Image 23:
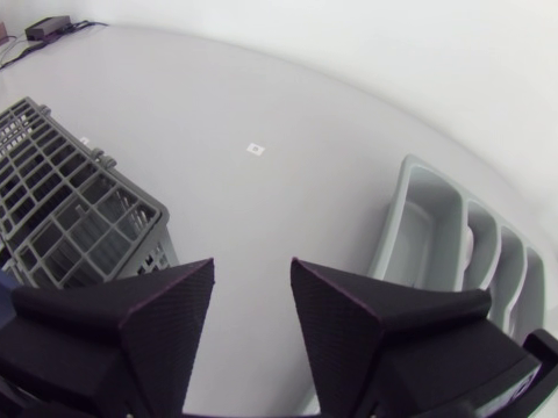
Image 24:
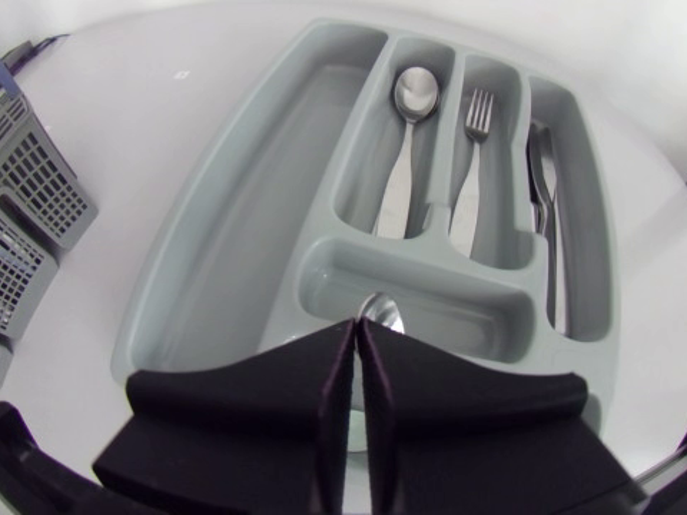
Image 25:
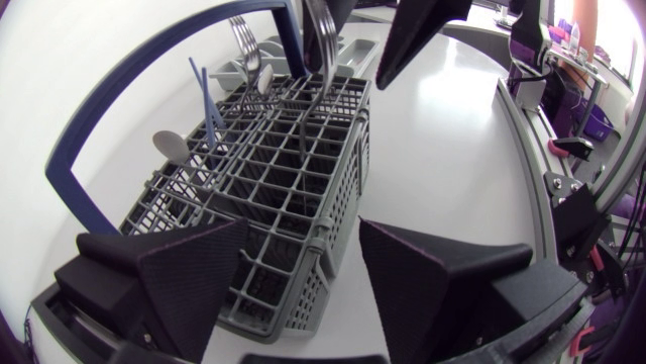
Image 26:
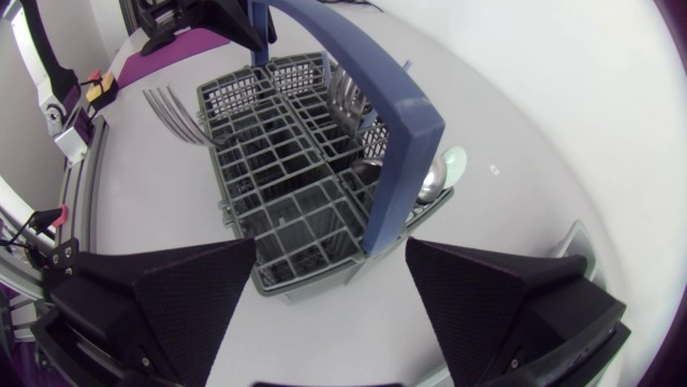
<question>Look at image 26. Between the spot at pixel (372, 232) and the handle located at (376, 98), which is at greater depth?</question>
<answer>the spot at pixel (372, 232)</answer>
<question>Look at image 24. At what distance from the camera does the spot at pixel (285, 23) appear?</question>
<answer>379mm</answer>
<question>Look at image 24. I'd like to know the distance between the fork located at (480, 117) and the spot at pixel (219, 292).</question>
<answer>272mm</answer>
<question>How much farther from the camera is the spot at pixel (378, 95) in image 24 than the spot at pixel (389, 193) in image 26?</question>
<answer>122mm</answer>
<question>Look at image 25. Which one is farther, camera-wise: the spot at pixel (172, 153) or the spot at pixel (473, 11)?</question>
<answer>the spot at pixel (473, 11)</answer>
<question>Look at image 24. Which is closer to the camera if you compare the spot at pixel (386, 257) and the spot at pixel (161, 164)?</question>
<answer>the spot at pixel (386, 257)</answer>
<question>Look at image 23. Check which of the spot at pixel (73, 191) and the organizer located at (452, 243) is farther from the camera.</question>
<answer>the organizer located at (452, 243)</answer>
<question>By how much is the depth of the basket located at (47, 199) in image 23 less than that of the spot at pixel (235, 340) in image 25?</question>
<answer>63mm</answer>
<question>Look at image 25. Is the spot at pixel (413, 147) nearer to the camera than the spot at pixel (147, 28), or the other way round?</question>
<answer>the spot at pixel (413, 147)</answer>
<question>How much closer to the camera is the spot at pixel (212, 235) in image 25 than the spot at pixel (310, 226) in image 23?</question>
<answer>193mm</answer>
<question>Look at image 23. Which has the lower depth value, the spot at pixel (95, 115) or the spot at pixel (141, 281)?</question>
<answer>the spot at pixel (141, 281)</answer>
